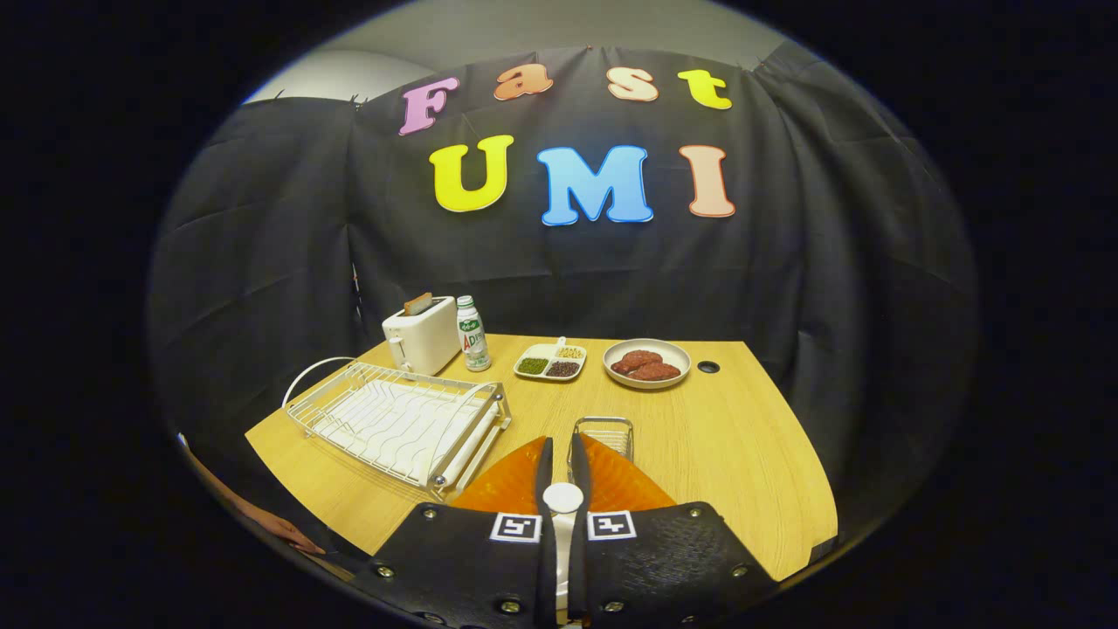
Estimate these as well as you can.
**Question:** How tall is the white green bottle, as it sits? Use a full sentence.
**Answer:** In this pose, the height of the white green bottle is 0.198 meters.

